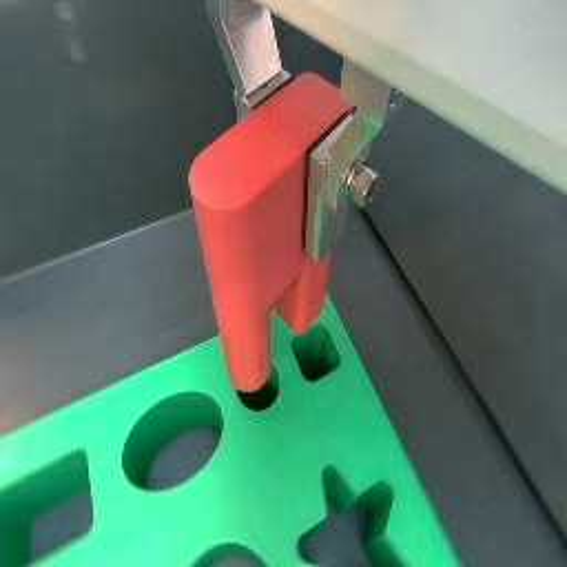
distance from camera to the spot at (52, 450) = 18.8 centimeters
sensor-to-spot at (180, 242) distance = 32.1 centimeters
more distant of the spot at (388, 71) / the spot at (21, 342) = the spot at (21, 342)
spatial distance the spot at (140, 91) to the spot at (180, 242) = 10.0 centimeters
Euclidean the spot at (52, 450)–the spot at (552, 198) = 34.2 centimeters
viewer distance to the spot at (355, 359) = 22.2 centimeters
true distance the spot at (21, 342) to the spot at (355, 359) = 25.6 centimeters
